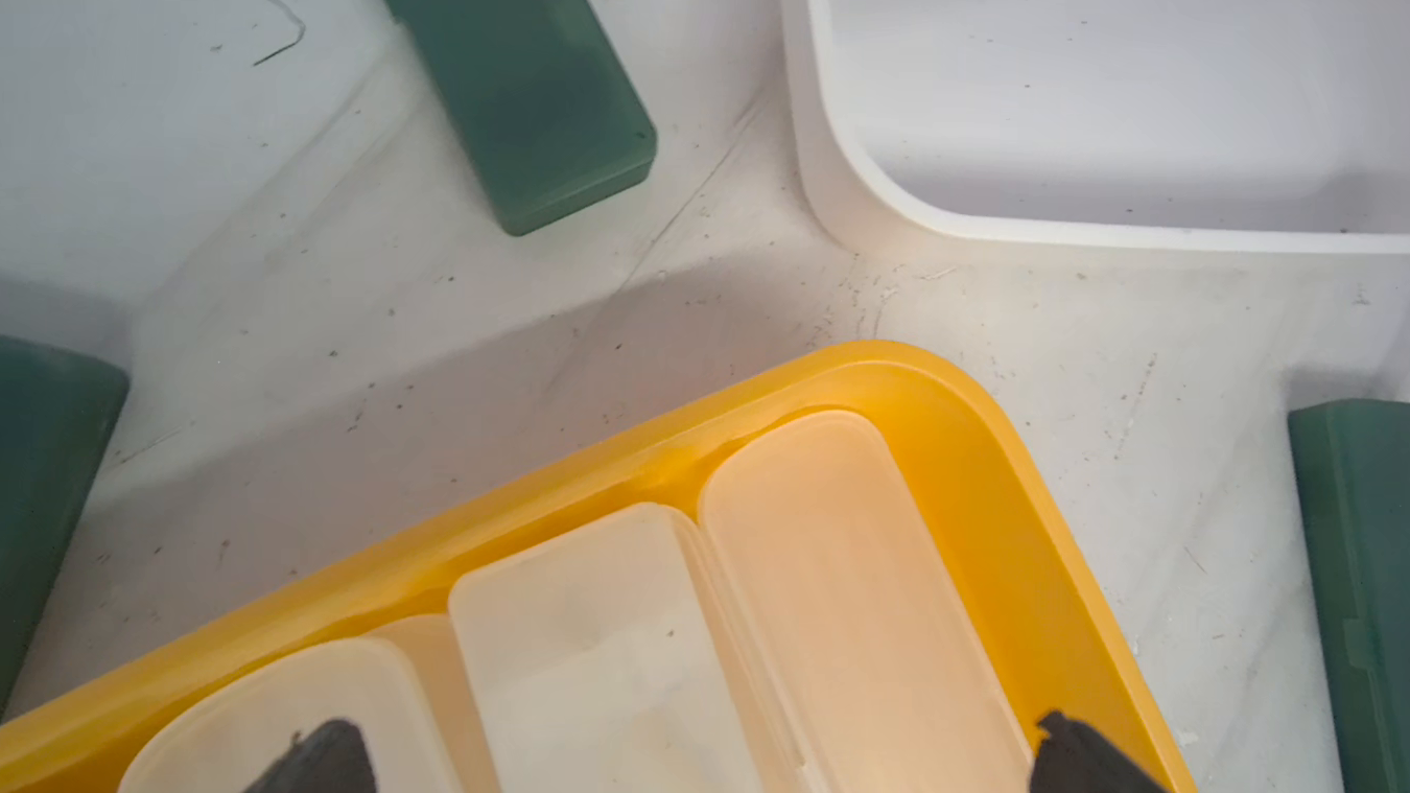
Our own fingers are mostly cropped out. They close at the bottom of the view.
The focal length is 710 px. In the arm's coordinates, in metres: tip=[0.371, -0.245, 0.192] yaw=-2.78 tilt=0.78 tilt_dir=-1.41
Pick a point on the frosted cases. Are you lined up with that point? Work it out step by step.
Frosted cases: at (598, 723)
Going straight down, the gripper lands at: (640, 669)
Offset right in the image ~ -0.012 m
Offset up in the image ~ -0.014 m
Image right, in the arm's axes = (cos(yaw), sin(yaw)) = (cos(-2.78), sin(-2.78)) = (-0.935, -0.354)
Image up, in the arm's axes = (-sin(yaw), cos(yaw)) = (0.354, -0.935)
Move = offset right * image right + offset up * image up = -0.012 * (-0.935, -0.354) + (-0.014) * (0.354, -0.935) = (0.006, 0.017) m
Goal = tip + move = (0.371, -0.245) + (0.006, 0.017) = (0.377, -0.228) m
Length of the move = sqrt(0.006**2 + 0.017**2) = 0.018 m
Lined up (within 0.02 m)? 0.018 < 0.02, so yes
